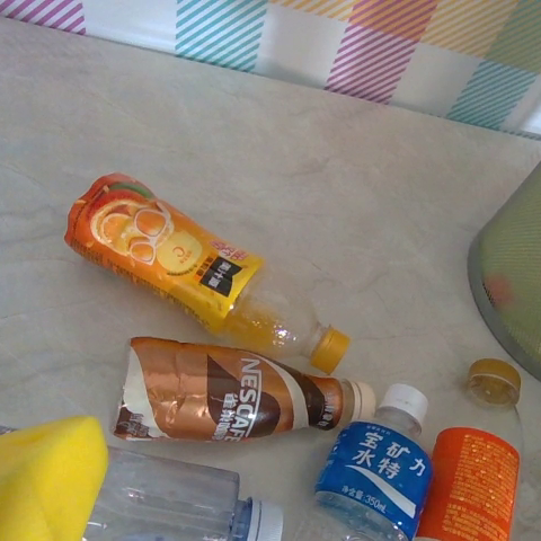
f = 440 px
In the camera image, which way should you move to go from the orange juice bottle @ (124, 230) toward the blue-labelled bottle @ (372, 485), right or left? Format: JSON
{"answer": "right"}

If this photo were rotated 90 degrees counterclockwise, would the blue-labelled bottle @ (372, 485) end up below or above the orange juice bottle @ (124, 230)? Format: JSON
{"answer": "above"}

